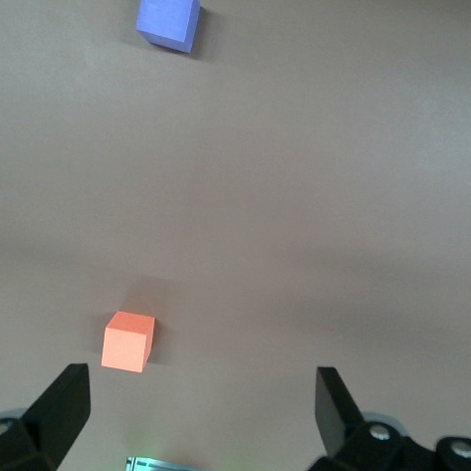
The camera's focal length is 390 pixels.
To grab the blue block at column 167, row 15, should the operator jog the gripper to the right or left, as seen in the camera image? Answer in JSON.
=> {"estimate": "left"}
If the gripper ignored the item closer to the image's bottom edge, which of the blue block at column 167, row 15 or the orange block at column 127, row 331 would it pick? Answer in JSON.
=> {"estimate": "the blue block"}
